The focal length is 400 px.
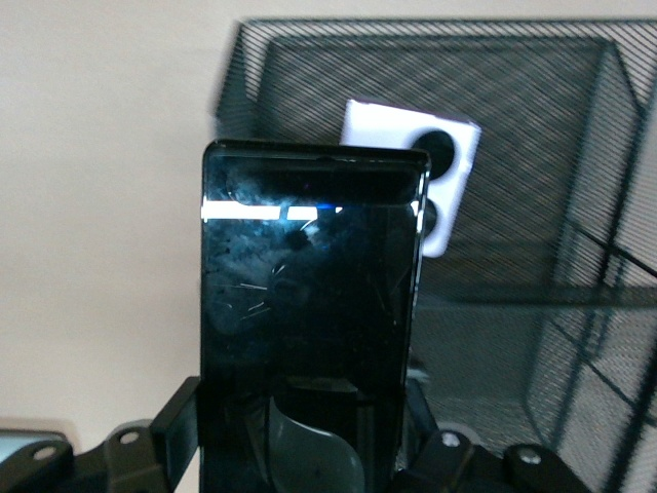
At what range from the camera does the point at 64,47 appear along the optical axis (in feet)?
0.976

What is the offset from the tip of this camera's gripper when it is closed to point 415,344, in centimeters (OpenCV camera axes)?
(8.9, 3.0, 20.5)

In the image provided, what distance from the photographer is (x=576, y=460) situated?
295 millimetres

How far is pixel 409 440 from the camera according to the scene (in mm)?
132

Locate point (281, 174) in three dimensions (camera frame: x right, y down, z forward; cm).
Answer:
(-1.5, -2.3, 12.4)

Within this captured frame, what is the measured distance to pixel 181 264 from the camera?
0.355 m

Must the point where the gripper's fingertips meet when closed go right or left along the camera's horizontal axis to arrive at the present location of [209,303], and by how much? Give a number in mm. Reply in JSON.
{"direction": "left", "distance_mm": 30}

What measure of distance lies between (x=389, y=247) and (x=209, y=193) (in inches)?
2.34

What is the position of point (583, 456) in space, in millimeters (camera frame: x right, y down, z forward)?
(184, 151, 286)

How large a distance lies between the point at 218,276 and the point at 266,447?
0.063m

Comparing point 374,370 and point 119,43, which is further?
point 119,43

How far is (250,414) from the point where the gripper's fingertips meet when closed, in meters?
0.032

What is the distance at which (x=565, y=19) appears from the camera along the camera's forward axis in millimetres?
273

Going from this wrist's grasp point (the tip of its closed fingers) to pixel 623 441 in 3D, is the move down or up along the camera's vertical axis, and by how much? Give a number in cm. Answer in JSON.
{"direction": "down", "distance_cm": 6.0}

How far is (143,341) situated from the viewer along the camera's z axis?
38.5 cm

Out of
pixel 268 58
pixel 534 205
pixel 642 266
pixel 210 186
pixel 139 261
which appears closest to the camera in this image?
pixel 210 186

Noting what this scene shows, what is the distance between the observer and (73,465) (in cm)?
10.6

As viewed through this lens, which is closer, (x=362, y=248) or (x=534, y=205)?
(x=362, y=248)

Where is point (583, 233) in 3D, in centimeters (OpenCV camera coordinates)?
(19.2, -1.1, 29.9)

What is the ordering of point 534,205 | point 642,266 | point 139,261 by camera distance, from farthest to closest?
1. point 139,261
2. point 534,205
3. point 642,266

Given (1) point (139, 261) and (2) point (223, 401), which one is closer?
(2) point (223, 401)

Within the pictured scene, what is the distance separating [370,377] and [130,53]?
0.982 feet

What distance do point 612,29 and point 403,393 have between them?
0.300 m

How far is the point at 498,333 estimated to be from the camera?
1.182ft

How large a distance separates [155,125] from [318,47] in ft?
0.466

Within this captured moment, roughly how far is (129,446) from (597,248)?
30.3cm

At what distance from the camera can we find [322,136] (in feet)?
1.016
